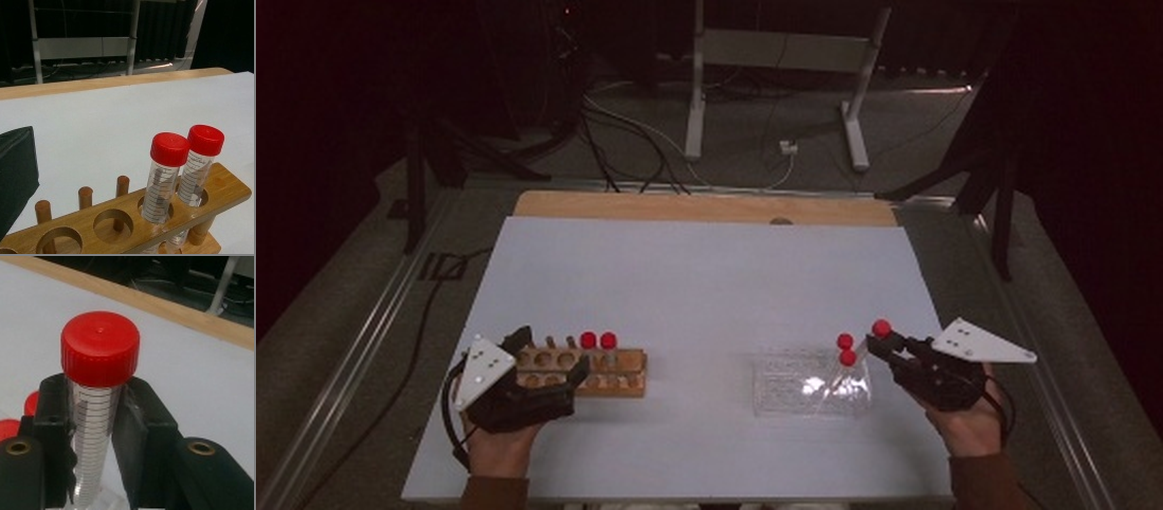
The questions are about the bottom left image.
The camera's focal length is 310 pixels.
Query: Check whether the distance from the camera to the held tube seen at <99, 349> exceeds 6 in.
Result: No
Query: Estimate depth: the surface at <161, 321>.
Result: 18.2 in
Query: Could you estimate how far the surface at <218, 282> is from the camera?
Result: 85.9 in
Query: What distance separates the surface at <215, 276> from the camera?
Result: 85.8 in
Query: distance camera the surface at <45, 311>
Result: 17.3 in
Query: Which one is less deep in the scene, the surface at <42, 434> or the surface at <58, 331>?
Result: The surface at <42, 434>
Query: What's the straight distance from the surface at <42, 434> over to the held tube seen at <99, 349>?
Result: 1.0 in
